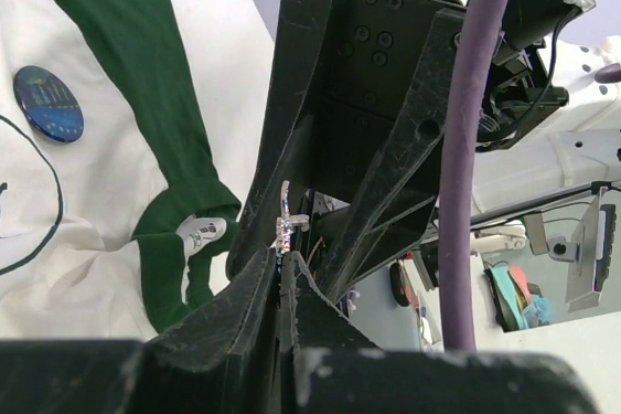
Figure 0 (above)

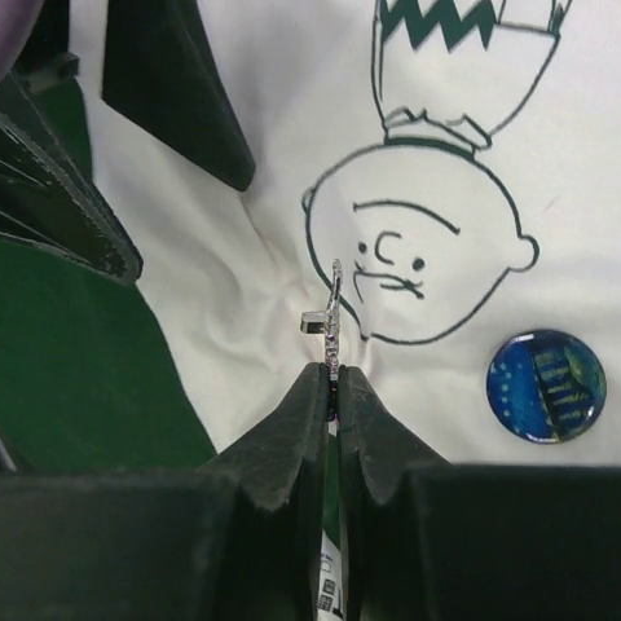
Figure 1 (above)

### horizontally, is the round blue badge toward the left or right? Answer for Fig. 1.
Right

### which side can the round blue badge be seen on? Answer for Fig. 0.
Left

